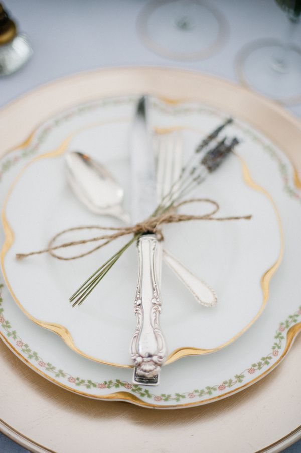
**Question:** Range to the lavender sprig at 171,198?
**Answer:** 50.3 centimetres

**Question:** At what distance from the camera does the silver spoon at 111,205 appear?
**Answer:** 49.8 centimetres

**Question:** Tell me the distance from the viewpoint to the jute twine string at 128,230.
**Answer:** 47.3 centimetres

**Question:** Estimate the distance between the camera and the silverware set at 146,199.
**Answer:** 49.5 centimetres

